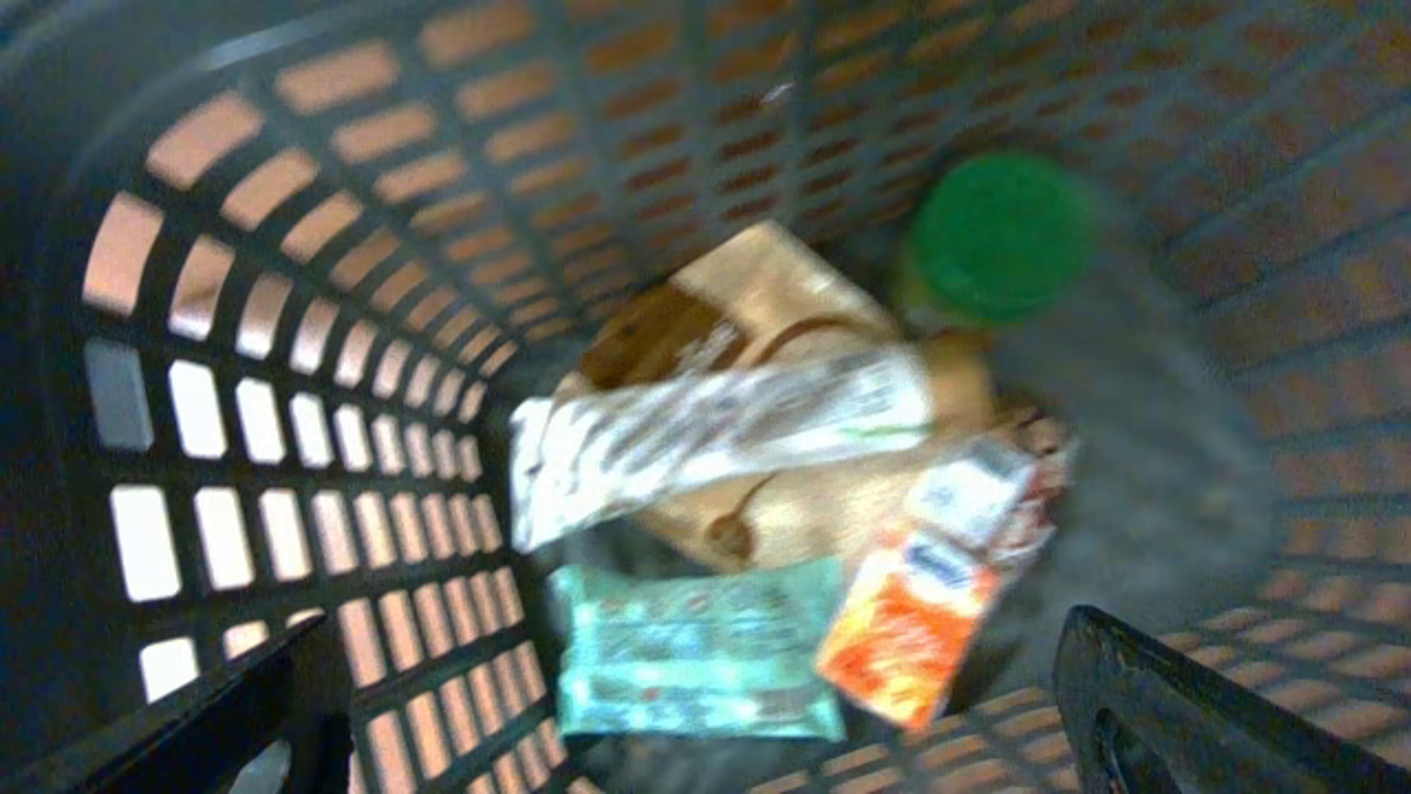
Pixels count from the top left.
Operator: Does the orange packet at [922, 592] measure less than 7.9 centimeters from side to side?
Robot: Yep
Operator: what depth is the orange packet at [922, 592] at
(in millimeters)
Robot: 316 millimeters
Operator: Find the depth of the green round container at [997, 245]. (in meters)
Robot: 0.300 meters
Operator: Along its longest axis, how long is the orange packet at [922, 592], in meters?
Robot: 0.080 meters
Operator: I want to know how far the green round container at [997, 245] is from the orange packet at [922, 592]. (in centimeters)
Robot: 15.3 centimeters
